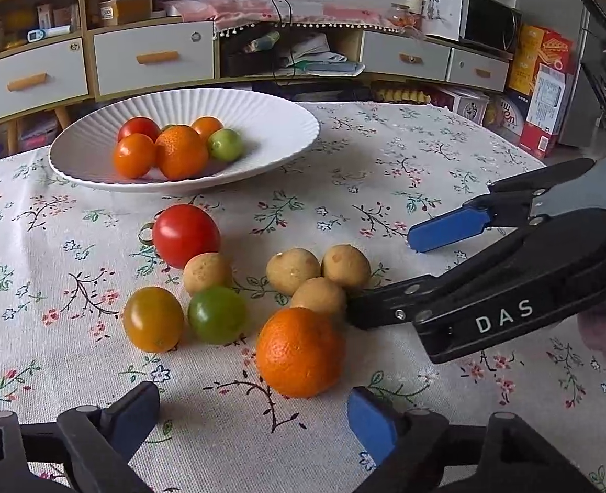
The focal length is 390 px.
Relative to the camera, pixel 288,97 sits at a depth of 1280 mm.
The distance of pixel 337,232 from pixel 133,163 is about 140 mm.
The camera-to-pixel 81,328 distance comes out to 166 mm.
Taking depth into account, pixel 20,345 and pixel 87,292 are 48 mm apart.
